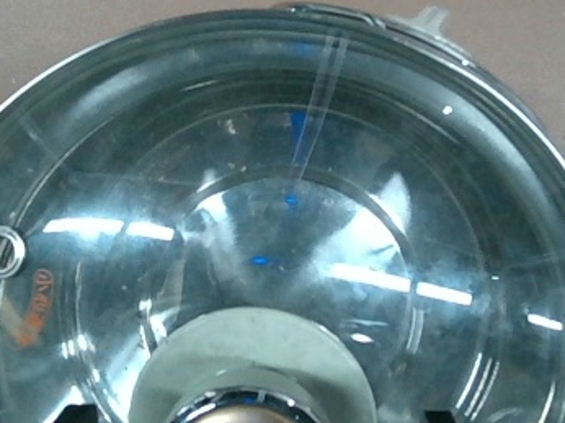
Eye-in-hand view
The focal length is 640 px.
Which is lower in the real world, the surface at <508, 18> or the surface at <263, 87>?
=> The surface at <508, 18>
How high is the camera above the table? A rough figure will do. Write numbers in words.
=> Thirty-three centimetres
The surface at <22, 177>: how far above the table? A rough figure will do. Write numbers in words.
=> Thirteen centimetres
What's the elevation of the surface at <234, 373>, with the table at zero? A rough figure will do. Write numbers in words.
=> Eighteen centimetres
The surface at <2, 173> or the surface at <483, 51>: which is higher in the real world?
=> The surface at <2, 173>
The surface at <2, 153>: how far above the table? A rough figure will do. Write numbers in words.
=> Fourteen centimetres
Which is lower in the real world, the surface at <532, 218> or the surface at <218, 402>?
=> The surface at <532, 218>
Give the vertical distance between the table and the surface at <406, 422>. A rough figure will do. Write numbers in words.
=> Eleven centimetres
